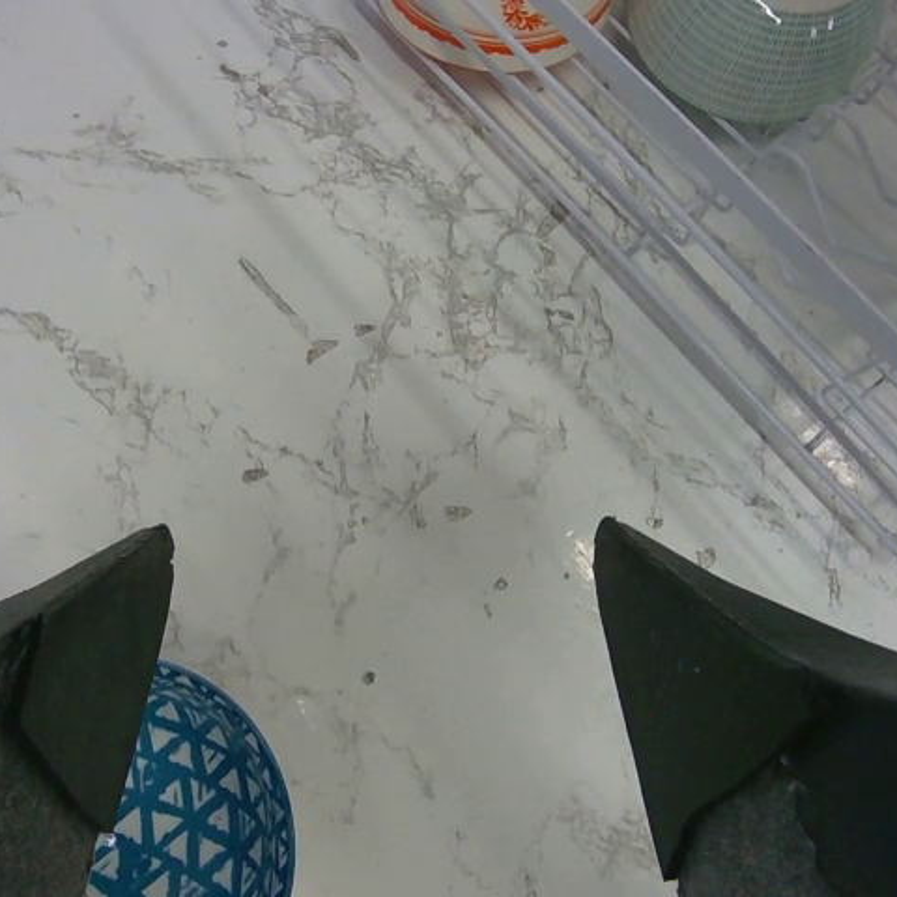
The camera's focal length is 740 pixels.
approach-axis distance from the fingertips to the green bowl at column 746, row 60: 23.9 centimeters
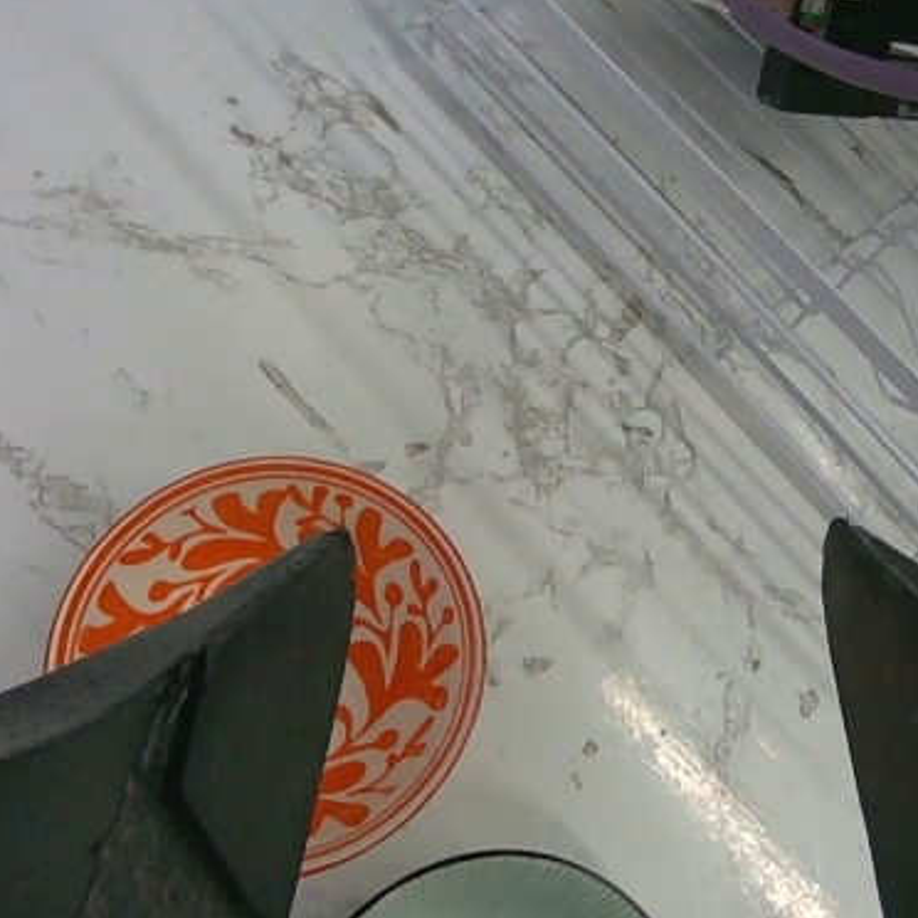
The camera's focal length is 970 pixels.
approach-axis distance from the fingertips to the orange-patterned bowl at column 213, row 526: 8.1 centimeters
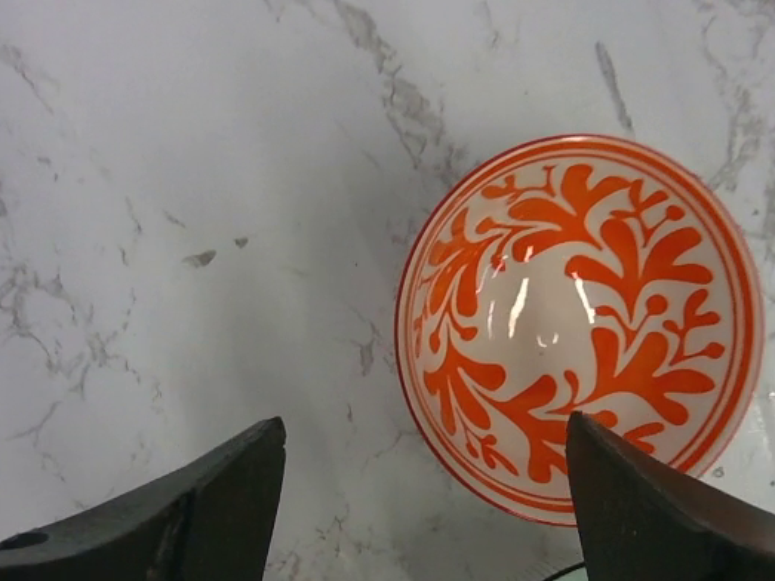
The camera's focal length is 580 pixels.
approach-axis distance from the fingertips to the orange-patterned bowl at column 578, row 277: 7.7 centimeters
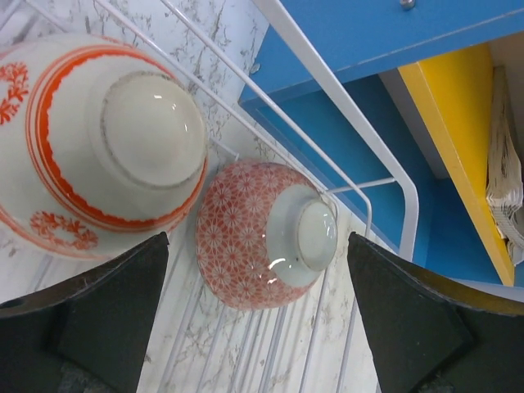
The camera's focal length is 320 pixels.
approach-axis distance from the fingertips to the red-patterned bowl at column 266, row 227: 3.2 centimeters
